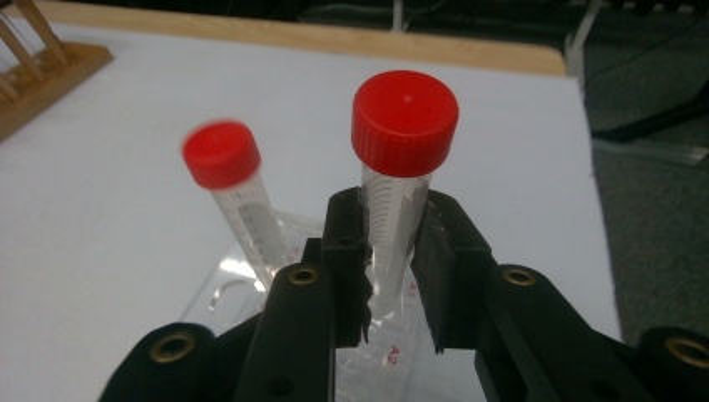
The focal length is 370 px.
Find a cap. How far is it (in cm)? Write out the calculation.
Pixel: (405, 113)
Edges: (401, 177), (407, 71)
Apparent size = sqrt((407 - 401)^2 + (177 - 71)^2) = 106 px
Physical size: about 1.7 cm
Depth = focal length * physical size / apparent size = 370 * 1.7 / 106 = 5.9 cm
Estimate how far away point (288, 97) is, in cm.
33.4
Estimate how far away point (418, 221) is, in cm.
8.4
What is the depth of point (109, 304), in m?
0.210
